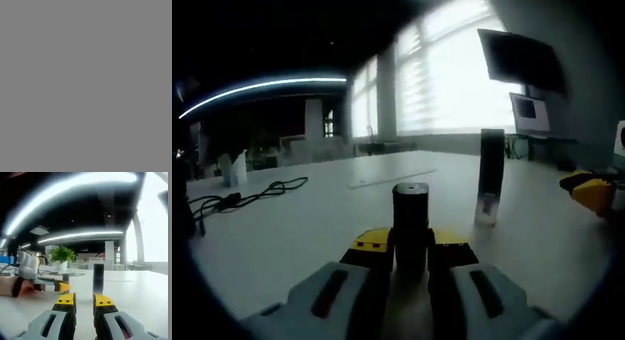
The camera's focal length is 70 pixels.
Q1. Give the depth of the spot at (42, 211) relative to the camera.
A. 2.10 m B. 0.96 m C. 10.06 m D. 4.60 m
A1. A. 2.10 m

Q2. Which has the larger distance to the camera, the spot at (128, 302) or the potted plant seen at (62, 256)?
A. the potted plant seen at (62, 256) B. the spot at (128, 302)
A2. A. the potted plant seen at (62, 256)

Q3. Distance between the cylinder seen at (65, 278) and the potted plant seen at (62, 256) please
A. 2.42 m B. 0.32 m C. 0.63 m D. 1.24 m
A3. C. 0.63 m

Q4. Estimate, in the real 3D scene, the distance from the bottle seen at (98, 277) to the spot at (117, 268).
A. 2.65 m B. 1.31 m
A4. A. 2.65 m

Q5. In the actual world, the spot at (62, 198) is how far from the spot at (42, 211)?
A. 2.00 m B. 0.99 m
A5. B. 0.99 m

Q6. Judging from the image, how far is the spot at (128, 302) from the spot at (57, 286)?
A. 0.23 m B. 0.35 m
A6. A. 0.23 m

Q7. Out of the cylinder seen at (65, 278) and the bottle seen at (98, 277), which is closer in?
A. the cylinder B. the bottle
A7. B. the bottle

